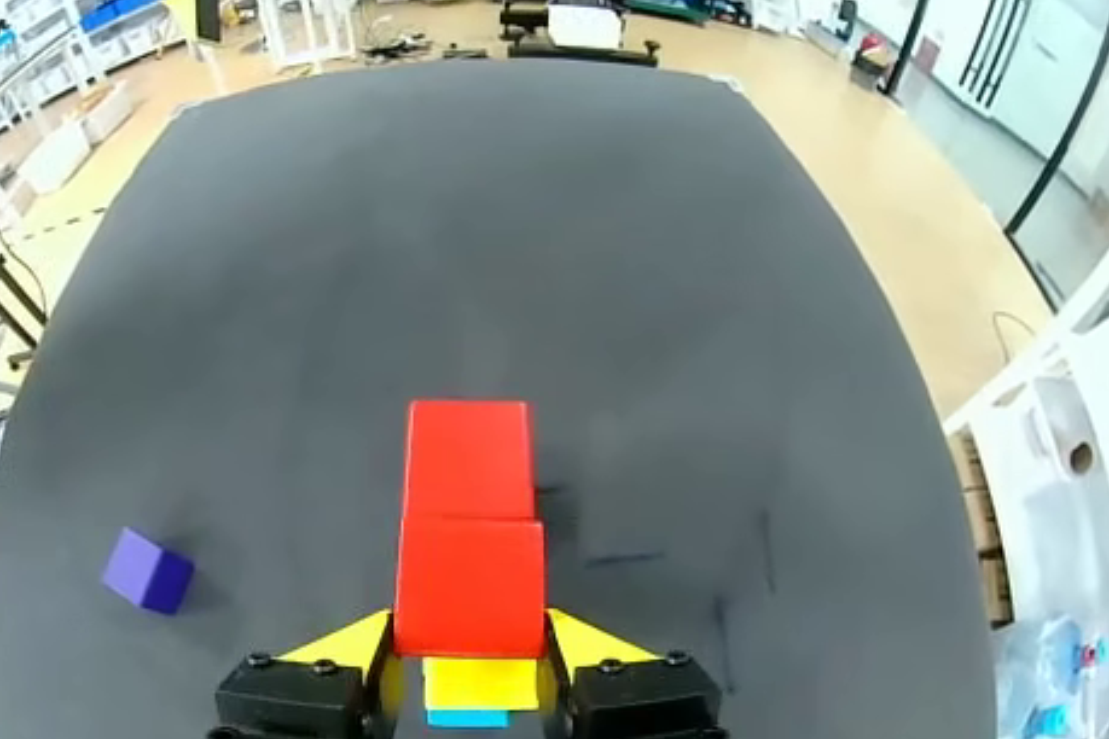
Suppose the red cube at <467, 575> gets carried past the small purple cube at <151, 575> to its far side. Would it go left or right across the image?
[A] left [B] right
A
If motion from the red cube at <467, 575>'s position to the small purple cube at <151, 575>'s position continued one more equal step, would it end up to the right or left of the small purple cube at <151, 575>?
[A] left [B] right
A
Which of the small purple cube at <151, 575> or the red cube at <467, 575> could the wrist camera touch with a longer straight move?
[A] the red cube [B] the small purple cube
B
